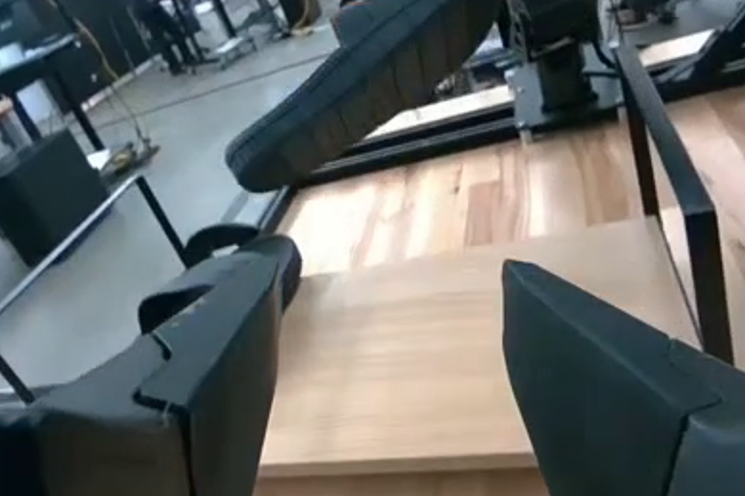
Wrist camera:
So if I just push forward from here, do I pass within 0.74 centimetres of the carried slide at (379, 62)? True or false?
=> False
